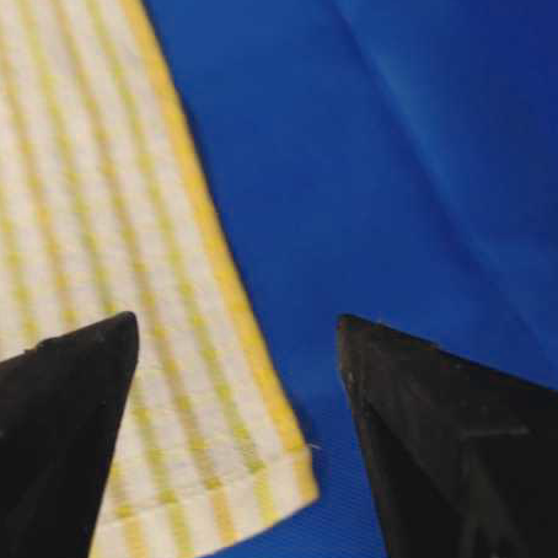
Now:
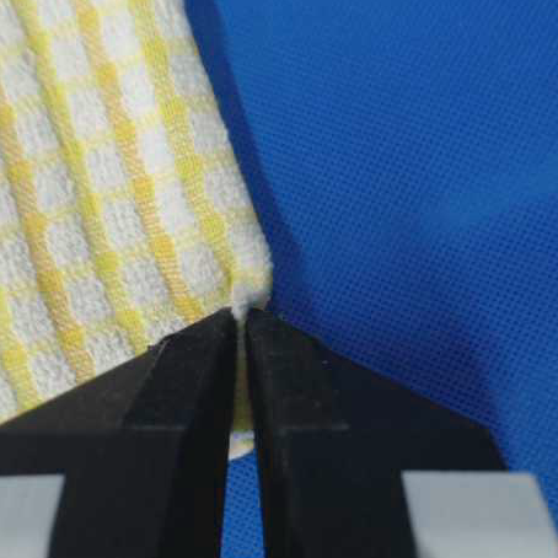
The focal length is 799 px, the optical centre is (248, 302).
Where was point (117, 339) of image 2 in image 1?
out of view
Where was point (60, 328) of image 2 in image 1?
out of view
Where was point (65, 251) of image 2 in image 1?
out of view
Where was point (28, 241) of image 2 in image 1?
out of view
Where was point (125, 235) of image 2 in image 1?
out of view
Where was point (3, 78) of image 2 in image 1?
out of view
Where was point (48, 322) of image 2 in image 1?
out of view
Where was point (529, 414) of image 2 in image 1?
out of view
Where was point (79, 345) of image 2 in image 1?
out of view
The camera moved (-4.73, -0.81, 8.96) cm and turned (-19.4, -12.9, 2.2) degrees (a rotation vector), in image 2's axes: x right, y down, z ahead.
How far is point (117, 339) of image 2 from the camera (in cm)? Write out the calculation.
In image 1: out of view, so can't triangulate
Depth by eye ≈ 17.2 cm
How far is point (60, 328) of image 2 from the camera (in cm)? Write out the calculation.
In image 1: out of view, so can't triangulate
Depth by eye ≈ 17.3 cm
